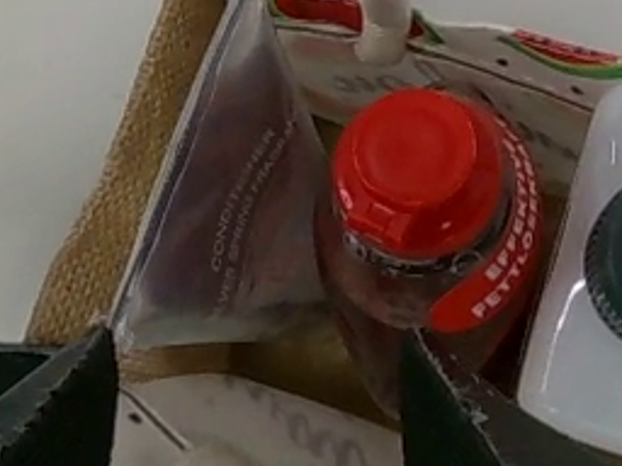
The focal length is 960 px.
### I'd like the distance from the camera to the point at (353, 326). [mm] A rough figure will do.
207 mm

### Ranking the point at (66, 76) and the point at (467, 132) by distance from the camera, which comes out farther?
the point at (66, 76)

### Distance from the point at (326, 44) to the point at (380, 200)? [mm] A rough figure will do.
81 mm

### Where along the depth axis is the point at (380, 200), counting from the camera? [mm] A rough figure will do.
157 mm

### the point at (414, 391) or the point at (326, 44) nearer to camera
the point at (414, 391)

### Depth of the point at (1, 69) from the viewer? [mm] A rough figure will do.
402 mm

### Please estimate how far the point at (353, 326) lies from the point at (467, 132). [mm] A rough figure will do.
67 mm

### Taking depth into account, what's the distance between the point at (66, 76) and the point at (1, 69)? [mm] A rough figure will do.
31 mm

